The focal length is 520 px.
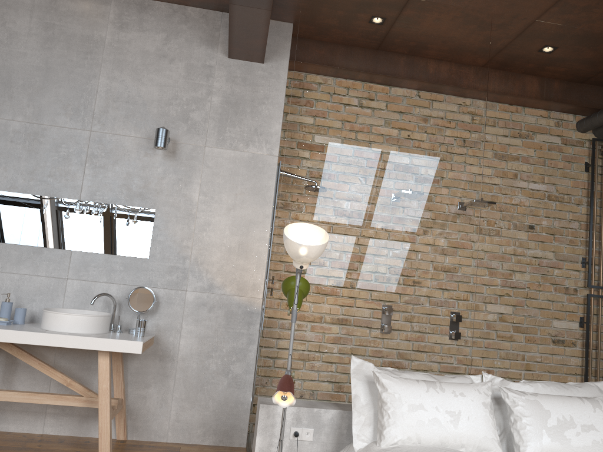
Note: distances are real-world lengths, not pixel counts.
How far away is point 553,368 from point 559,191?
1245 mm

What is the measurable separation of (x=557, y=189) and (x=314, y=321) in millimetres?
1996

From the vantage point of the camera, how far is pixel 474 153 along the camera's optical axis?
146 inches

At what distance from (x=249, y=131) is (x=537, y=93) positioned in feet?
7.13

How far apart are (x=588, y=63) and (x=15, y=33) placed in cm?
435

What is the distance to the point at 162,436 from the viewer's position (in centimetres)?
381

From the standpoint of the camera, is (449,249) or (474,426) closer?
(474,426)

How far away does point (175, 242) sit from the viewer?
398 cm

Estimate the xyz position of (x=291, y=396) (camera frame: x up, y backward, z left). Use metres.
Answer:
(-0.94, -2.88, 0.05)

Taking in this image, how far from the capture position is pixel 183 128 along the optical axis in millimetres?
4085

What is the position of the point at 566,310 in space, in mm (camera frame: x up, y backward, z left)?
(-593, -3665, -1858)

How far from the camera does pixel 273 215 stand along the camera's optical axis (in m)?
4.29

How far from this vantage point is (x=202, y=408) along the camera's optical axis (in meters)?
3.87

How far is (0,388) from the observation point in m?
3.70

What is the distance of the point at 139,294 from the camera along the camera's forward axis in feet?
12.4

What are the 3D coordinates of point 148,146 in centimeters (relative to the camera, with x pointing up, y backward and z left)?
(62, -403, 118)

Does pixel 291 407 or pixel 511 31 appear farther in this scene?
pixel 511 31

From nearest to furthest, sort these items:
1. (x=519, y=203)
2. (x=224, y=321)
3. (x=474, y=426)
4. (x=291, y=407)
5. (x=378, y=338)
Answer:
(x=474, y=426) < (x=291, y=407) < (x=378, y=338) < (x=519, y=203) < (x=224, y=321)

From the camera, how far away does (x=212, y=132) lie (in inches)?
162

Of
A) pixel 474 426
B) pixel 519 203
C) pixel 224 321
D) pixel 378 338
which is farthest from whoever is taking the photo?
pixel 224 321

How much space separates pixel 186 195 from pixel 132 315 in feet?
3.24

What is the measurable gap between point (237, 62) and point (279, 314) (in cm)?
209

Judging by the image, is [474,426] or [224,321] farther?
[224,321]
